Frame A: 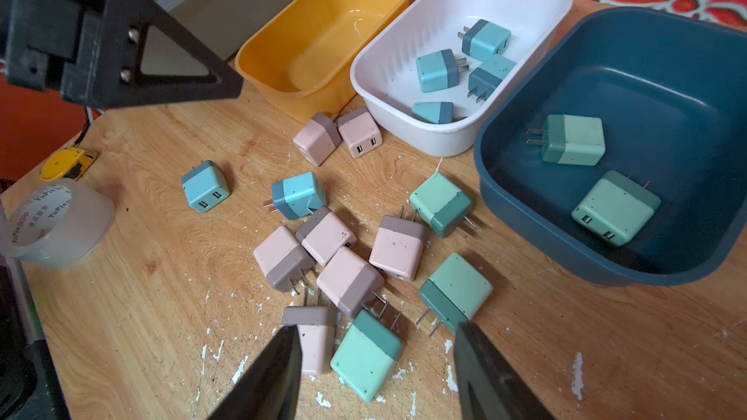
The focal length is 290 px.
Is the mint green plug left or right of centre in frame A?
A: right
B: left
A: right
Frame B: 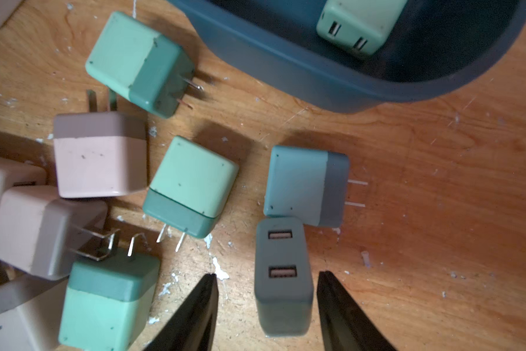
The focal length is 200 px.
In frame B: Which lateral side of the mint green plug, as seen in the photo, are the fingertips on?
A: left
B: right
B: right
